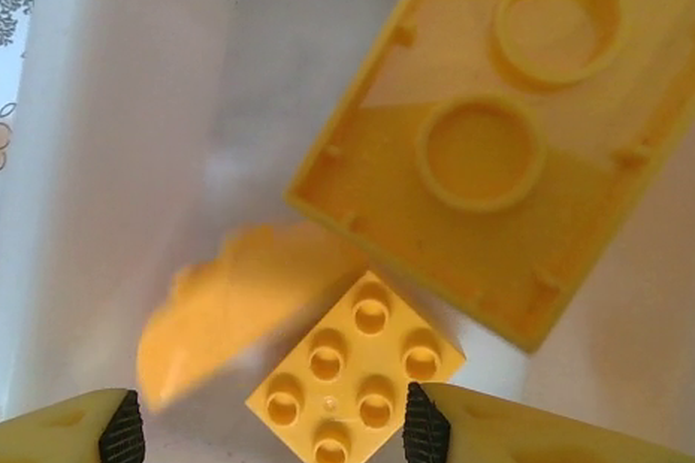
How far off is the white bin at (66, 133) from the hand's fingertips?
About 5.9 cm.
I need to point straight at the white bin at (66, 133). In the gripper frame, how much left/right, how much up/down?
Left: 3.6 cm and up: 3.8 cm.
